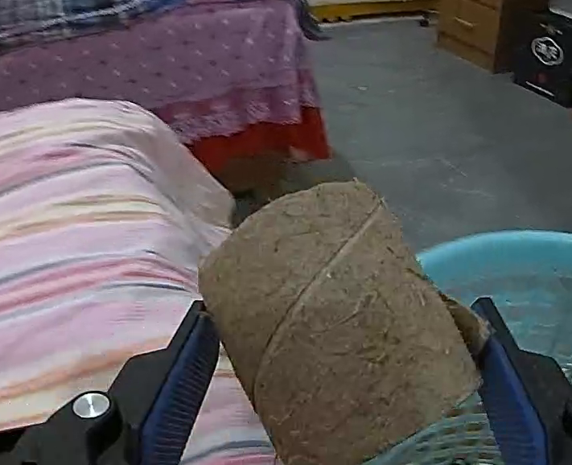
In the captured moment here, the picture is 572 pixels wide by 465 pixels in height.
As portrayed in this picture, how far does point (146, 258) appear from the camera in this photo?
0.887ft

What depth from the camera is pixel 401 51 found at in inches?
79.61

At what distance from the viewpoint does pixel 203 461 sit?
176mm

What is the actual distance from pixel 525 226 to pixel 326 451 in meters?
1.101

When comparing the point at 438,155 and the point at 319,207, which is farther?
the point at 438,155

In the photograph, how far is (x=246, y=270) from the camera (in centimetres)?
10.8

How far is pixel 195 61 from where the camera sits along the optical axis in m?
0.850

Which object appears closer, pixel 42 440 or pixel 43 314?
pixel 42 440

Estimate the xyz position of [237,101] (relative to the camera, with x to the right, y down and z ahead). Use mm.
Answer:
(-94, -247, 924)

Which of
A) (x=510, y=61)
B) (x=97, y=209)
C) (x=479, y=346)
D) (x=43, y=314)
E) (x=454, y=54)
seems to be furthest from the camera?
(x=454, y=54)

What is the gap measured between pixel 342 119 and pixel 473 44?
0.812 m

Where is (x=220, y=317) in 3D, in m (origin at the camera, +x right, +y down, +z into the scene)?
(-0.015, 0.019, 0.110)

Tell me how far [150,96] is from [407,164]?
70.9 cm

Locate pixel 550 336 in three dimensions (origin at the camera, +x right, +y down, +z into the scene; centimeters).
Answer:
(16.6, 7.0, 28.0)

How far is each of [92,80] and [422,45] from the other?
1.702 metres

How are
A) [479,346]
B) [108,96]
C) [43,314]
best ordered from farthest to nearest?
1. [108,96]
2. [43,314]
3. [479,346]

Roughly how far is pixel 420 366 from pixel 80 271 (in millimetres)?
209

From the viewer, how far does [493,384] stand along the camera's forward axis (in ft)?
0.307

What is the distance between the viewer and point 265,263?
10.7cm

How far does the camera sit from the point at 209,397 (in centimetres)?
20.5

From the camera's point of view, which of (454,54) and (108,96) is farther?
(454,54)

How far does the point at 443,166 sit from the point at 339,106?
1.516ft

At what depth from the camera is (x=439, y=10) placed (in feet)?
6.505
